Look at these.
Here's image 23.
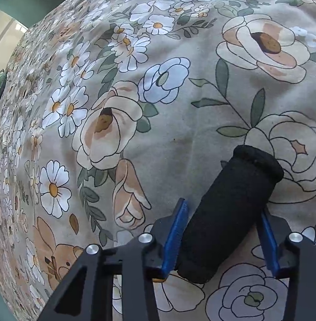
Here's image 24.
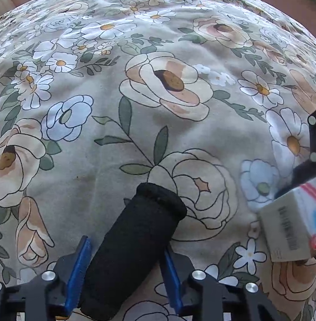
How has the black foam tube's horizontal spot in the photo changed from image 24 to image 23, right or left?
right
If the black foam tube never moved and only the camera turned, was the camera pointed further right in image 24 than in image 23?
yes
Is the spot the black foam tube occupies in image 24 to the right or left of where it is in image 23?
left
